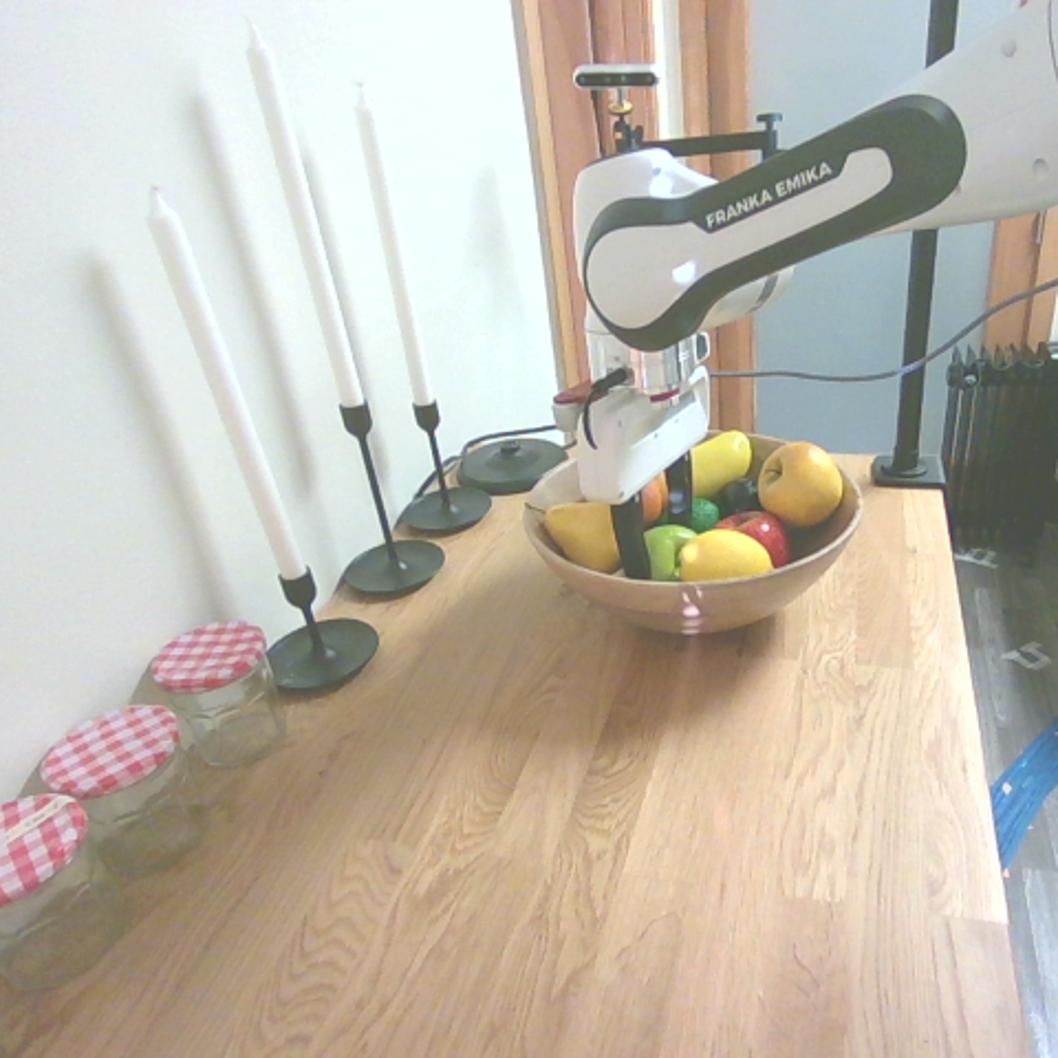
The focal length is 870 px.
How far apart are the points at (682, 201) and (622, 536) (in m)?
0.299
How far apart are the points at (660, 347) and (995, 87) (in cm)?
24.3
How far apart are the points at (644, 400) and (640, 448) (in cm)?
3.9
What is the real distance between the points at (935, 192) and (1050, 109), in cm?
6.6
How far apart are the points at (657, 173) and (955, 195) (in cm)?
24.5
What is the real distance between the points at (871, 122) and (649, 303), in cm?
16.6
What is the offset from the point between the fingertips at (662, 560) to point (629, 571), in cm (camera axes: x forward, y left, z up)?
-4.1, 3.0, -0.8
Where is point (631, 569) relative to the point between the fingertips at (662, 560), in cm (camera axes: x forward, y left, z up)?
-4.4, 2.8, -0.6
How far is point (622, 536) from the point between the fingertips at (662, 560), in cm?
7.4
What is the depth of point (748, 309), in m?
0.631
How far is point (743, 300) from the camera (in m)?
0.609
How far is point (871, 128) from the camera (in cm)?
46.9
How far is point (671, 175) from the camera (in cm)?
64.0
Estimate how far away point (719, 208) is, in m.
0.519
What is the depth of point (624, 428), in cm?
67.9
